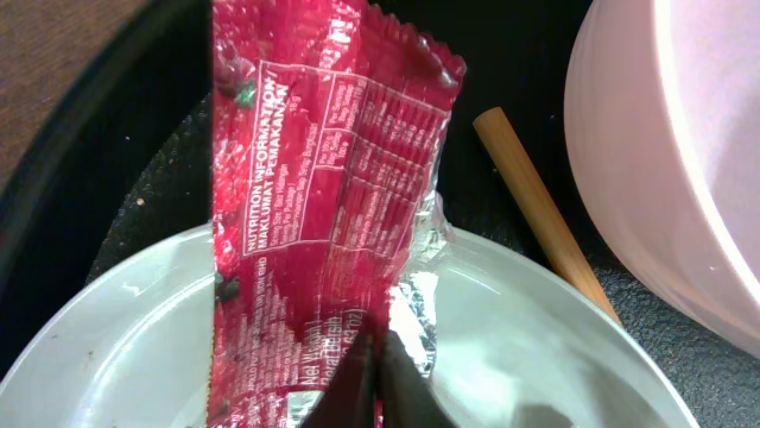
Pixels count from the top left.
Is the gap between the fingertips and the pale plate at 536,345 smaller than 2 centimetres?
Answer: Nope.
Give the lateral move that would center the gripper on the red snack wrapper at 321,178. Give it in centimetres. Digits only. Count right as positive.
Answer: -1.1
